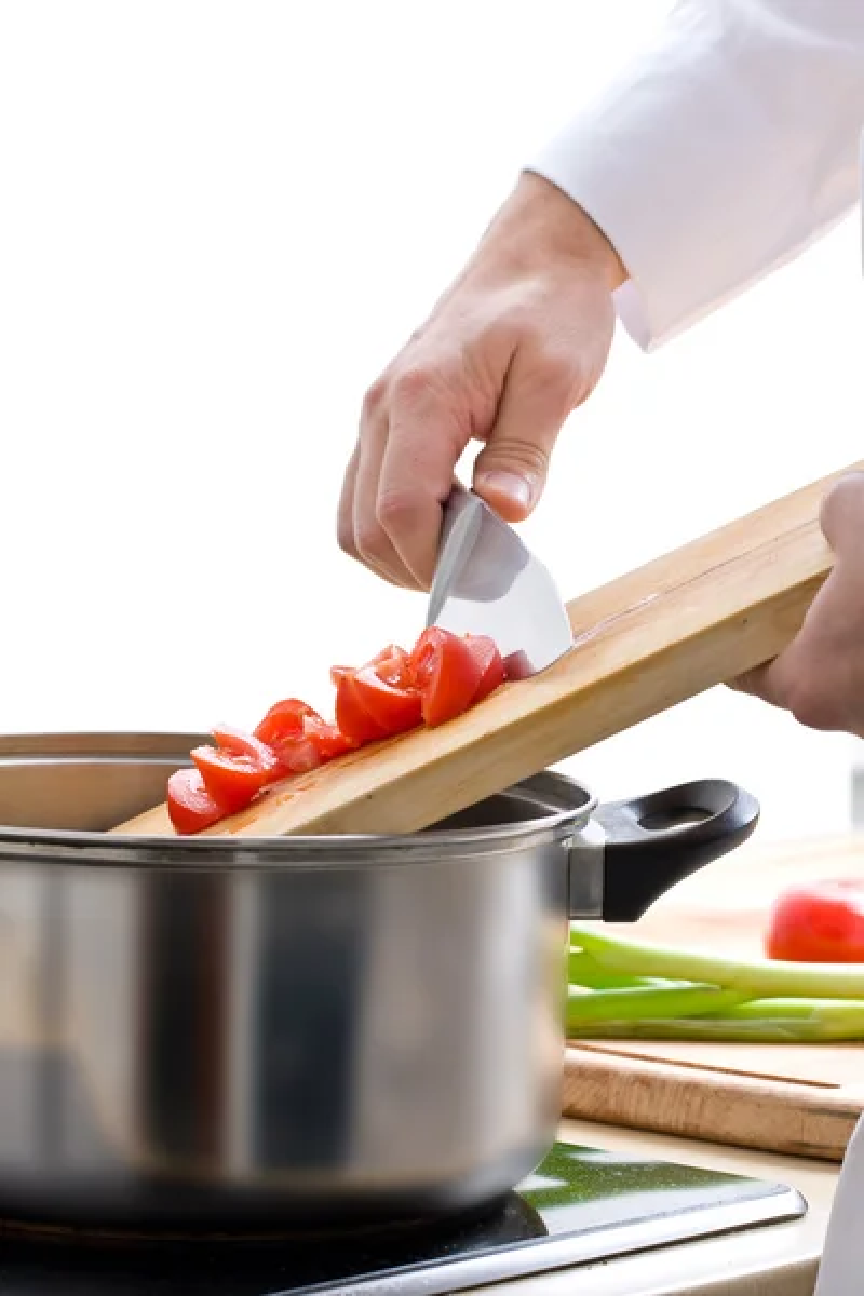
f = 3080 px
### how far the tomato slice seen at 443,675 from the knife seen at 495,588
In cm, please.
9 cm

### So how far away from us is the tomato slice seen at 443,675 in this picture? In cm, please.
139 cm

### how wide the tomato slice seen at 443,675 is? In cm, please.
3 cm

